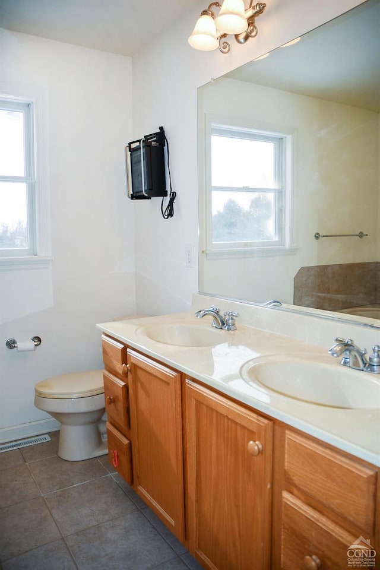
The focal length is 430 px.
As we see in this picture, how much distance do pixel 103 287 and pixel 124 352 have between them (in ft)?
3.68

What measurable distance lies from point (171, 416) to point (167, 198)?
4.74 feet

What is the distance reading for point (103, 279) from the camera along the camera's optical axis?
117 inches

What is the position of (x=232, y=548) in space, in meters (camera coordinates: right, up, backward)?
(0.13, -0.79, -1.30)

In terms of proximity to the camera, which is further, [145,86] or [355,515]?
[145,86]

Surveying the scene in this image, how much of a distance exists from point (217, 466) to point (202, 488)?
145 millimetres

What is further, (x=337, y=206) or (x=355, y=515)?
(x=337, y=206)

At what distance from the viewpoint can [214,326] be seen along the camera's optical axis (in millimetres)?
1984

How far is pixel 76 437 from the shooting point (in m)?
2.49

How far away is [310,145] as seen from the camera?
1621 mm

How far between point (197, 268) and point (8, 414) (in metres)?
1.50

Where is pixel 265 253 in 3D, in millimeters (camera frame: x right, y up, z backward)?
(337, 142, -1948)

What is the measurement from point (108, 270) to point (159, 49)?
1414mm

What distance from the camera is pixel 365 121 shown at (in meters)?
1.39

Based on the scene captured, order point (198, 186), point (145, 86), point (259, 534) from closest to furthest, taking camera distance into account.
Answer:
point (259, 534)
point (198, 186)
point (145, 86)

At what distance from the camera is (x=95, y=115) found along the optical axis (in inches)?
112

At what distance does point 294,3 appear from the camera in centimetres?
164

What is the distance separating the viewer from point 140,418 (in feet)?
6.04

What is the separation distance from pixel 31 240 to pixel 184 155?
3.64ft

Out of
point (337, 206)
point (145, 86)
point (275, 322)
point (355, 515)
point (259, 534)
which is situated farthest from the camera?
point (145, 86)

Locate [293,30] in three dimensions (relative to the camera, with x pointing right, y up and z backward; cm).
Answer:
(40, 98, -167)

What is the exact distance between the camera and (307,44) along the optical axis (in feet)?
5.30

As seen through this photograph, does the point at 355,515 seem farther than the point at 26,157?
No
